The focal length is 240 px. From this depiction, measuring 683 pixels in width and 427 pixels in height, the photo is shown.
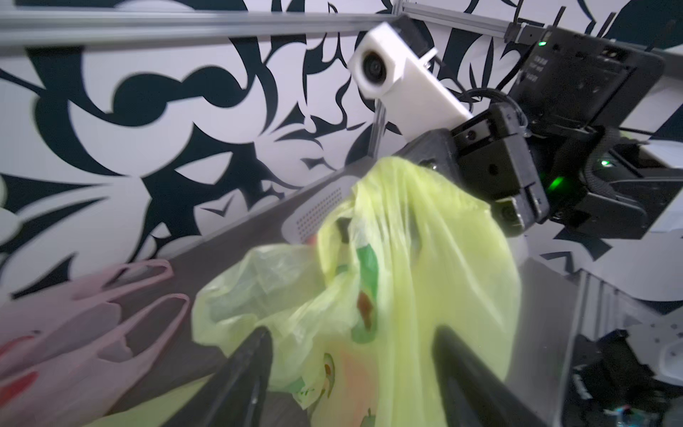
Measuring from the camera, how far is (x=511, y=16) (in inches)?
21.49

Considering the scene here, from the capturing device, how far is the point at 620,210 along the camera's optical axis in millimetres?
170

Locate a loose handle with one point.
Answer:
[258, 280]

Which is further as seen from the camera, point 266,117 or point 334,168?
point 334,168

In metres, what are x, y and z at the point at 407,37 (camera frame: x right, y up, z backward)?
(0.041, 0.108, -0.164)

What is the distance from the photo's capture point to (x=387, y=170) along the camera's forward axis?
12.5 cm

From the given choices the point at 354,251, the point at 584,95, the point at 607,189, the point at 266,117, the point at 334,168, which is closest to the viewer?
the point at 354,251

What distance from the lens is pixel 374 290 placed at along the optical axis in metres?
0.106

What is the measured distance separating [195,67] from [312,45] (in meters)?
0.278

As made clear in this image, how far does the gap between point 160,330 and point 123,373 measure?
67mm

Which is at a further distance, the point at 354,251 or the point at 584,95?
the point at 584,95

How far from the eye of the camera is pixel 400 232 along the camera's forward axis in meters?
0.114

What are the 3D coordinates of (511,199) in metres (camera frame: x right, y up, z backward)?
(0.085, 0.003, -0.124)

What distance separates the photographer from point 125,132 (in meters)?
0.405

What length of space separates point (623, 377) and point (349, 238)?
1.717ft

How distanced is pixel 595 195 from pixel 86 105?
0.613 m

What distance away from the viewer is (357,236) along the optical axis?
11.1 centimetres

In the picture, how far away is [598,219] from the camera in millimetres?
177
